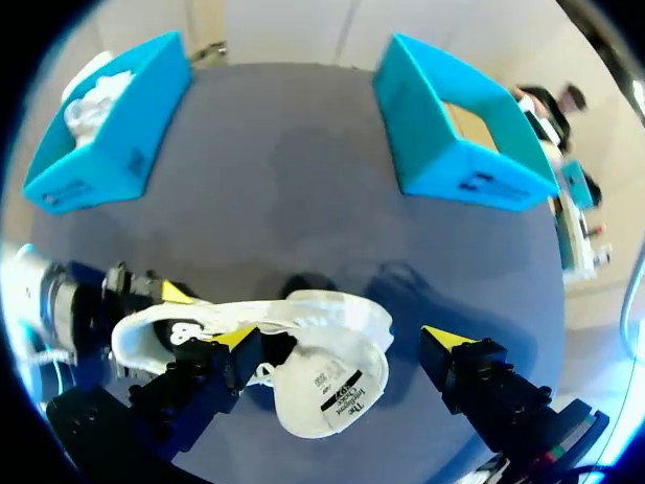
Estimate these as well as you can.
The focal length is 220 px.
depth at the surface at x=373, y=156: 32.9 centimetres
larger camera distance the surface at x=221, y=261 or the surface at x=360, y=157: the surface at x=360, y=157
depth at the surface at x=277, y=306: 19.0 centimetres
the surface at x=231, y=419 or the surface at x=219, y=139 farther away: the surface at x=219, y=139
distance camera to the surface at x=400, y=285: 28.4 centimetres
the surface at x=360, y=157 distance from the surface at x=373, y=156: 2.5 centimetres
